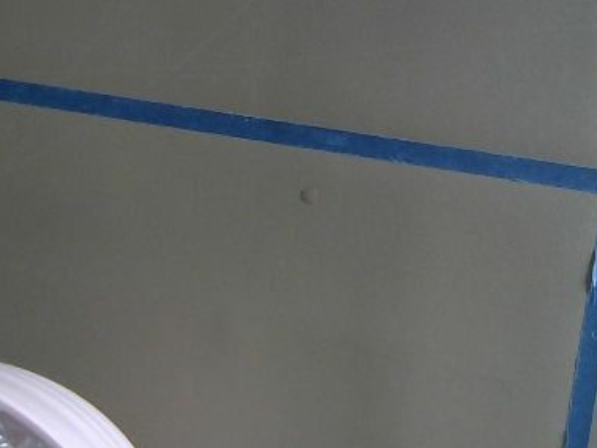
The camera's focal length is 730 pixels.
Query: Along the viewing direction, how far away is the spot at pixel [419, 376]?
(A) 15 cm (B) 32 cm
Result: (B) 32 cm
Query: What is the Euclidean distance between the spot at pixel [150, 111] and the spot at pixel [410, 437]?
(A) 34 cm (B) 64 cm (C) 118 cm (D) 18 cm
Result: (D) 18 cm
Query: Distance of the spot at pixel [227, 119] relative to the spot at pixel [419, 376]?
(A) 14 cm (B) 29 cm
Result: (A) 14 cm
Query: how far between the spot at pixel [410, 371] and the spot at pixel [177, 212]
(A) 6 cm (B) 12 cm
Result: (B) 12 cm
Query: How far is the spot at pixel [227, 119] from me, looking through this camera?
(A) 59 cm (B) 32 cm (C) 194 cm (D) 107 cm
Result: (B) 32 cm
